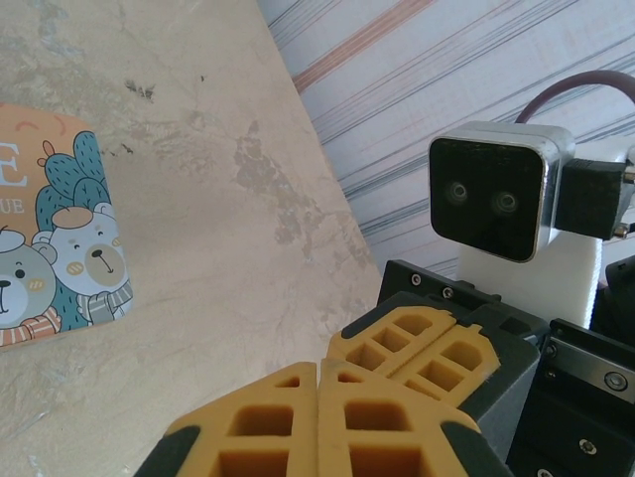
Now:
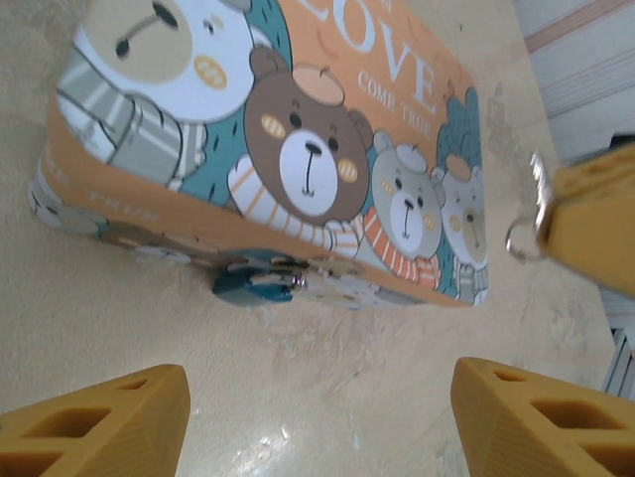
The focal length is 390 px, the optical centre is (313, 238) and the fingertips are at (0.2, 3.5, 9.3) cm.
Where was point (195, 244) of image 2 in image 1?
out of view
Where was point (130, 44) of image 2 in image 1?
out of view
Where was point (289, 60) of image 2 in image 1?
out of view
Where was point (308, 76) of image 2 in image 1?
out of view
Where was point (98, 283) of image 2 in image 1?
out of view
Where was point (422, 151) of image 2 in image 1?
[14, 228]
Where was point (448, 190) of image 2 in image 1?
[61, 244]
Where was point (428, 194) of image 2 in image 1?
[31, 261]
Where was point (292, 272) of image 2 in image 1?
out of view
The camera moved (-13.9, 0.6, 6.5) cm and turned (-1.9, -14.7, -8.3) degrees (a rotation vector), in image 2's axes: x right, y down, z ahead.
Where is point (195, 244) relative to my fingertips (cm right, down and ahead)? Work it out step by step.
In image 1: out of view, so can't triangulate
Depth: about 12.8 cm
Right of the camera = (x - centre x) * depth / focal length = (195 - 313) * 12.8 / 390 = -3.9 cm
Down from the camera = (y - centre y) * depth / focal length = (244 - 238) * 12.8 / 390 = 0.2 cm
From the fingertips = (right, down, depth) - fingertips = (-3.9, 0.2, 12.8) - (0.2, 3.5, 9.3) = (-4.1, -3.3, 3.5) cm
Between the fingers? no
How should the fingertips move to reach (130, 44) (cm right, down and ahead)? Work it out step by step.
In image 1: out of view, so can't triangulate
Depth: about 8.7 cm
Right of the camera = (x - centre x) * depth / focal length = (130 - 313) * 8.7 / 390 = -4.1 cm
Down from the camera = (y - centre y) * depth / focal length = (44 - 238) * 8.7 / 390 = -4.3 cm
From the fingertips = (right, down, depth) - fingertips = (-4.1, -4.3, 8.7) - (0.2, 3.5, 9.3) = (-4.3, -7.8, -0.6) cm
Between the fingers? no
